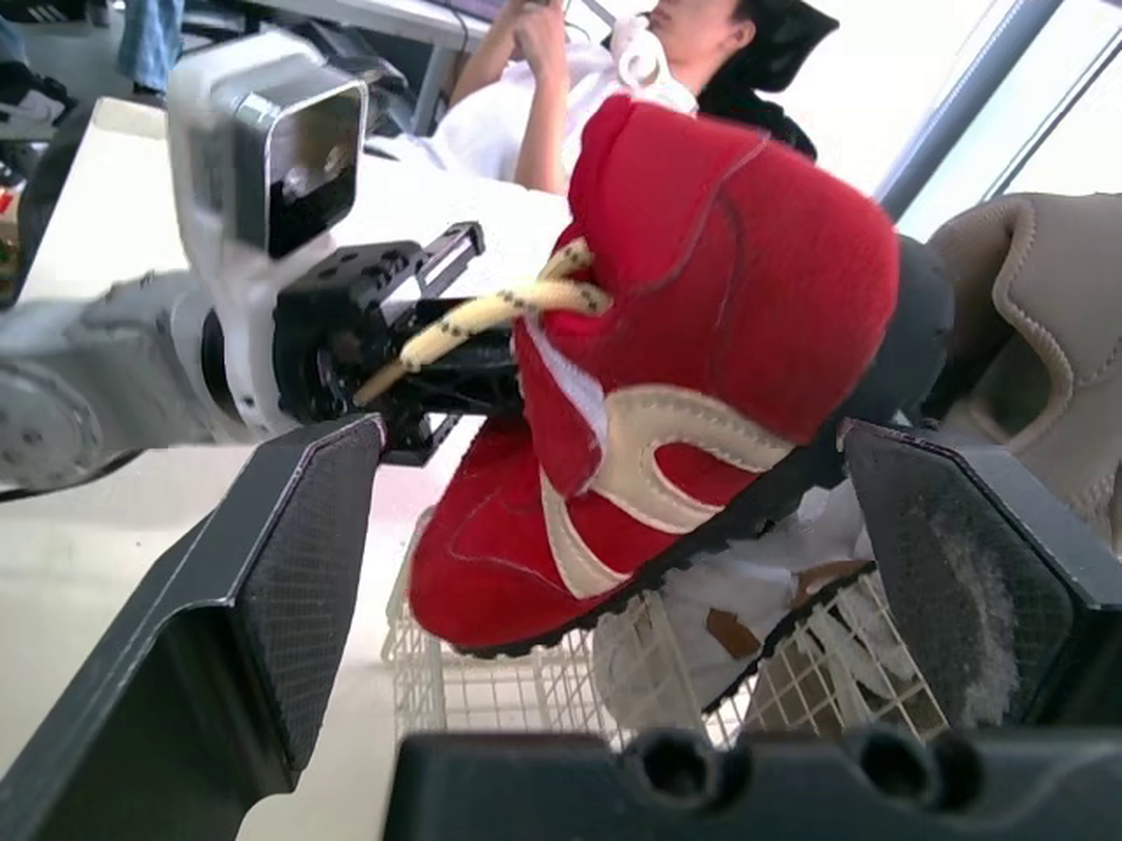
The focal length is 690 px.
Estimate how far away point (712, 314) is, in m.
0.104
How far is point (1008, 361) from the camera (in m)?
0.187
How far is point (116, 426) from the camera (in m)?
0.230
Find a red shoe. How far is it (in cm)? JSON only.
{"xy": [684, 388], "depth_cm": 11.3}
